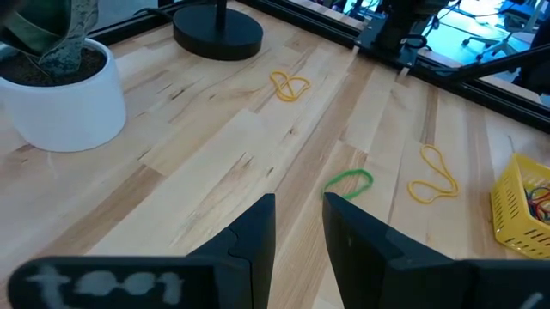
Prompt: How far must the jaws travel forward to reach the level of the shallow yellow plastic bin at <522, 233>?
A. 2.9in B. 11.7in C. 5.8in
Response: C. 5.8in

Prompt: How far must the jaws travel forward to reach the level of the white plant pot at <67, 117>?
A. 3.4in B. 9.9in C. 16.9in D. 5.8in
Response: D. 5.8in

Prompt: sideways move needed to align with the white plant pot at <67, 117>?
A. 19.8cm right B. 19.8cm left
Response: B. 19.8cm left

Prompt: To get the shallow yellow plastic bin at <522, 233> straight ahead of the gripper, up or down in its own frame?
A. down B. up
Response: A. down

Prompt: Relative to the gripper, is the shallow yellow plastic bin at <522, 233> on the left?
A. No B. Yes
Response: A. No

